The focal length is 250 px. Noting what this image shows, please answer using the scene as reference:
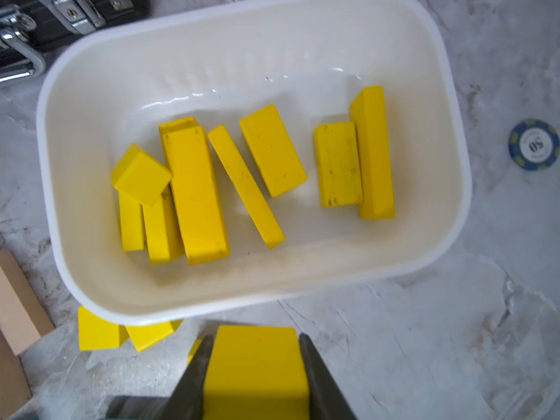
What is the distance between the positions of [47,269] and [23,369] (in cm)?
7.9

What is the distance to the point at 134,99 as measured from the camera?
186 mm

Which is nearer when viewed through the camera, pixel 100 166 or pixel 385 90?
pixel 100 166

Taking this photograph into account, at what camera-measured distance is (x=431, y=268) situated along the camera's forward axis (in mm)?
218

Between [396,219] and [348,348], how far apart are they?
10.6 centimetres

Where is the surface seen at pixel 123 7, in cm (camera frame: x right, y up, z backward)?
(-12.2, 14.8, -17.9)

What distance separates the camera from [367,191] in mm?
189

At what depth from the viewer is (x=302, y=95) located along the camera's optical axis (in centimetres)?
20.9

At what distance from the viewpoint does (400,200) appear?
19.0cm

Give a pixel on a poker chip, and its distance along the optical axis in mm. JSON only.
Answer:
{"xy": [533, 143], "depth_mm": 226}

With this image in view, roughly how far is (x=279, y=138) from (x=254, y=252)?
0.087m

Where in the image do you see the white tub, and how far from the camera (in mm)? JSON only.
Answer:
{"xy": [457, 180], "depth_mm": 152}

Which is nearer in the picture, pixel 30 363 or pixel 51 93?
pixel 51 93

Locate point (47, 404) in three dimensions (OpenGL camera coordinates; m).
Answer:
(-0.193, -0.151, -0.185)

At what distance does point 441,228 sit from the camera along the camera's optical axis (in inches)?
6.05

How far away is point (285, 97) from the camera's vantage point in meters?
0.207

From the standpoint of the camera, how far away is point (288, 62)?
0.194 m

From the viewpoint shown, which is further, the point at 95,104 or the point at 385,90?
the point at 385,90

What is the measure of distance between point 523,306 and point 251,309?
225mm
